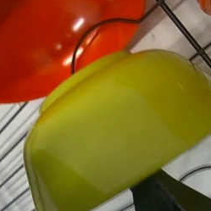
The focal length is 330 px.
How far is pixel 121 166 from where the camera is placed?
114 millimetres

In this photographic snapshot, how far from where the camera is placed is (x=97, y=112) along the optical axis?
0.397 ft

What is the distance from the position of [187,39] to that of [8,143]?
0.183 meters

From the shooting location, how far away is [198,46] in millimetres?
196

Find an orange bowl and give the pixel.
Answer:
(39, 14)

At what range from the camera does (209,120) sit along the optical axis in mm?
118

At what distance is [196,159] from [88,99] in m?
0.113

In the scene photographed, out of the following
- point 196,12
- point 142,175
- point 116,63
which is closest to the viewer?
point 142,175

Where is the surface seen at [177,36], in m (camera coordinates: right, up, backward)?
(0.042, 0.041, -0.202)

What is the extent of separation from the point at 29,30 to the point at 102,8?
0.147 feet

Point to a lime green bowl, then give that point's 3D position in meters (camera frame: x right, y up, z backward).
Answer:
(124,125), at (0.006, -0.007, -0.117)

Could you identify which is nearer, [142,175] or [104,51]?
[142,175]

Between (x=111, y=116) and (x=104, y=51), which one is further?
(x=104, y=51)

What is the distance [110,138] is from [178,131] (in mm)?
23

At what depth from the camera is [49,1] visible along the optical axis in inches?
7.42

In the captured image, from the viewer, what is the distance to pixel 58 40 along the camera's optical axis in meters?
0.206

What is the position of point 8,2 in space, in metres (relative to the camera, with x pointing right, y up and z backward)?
(-0.052, 0.056, -0.176)

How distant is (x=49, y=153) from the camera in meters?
0.128

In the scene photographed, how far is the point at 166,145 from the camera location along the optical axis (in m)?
0.113
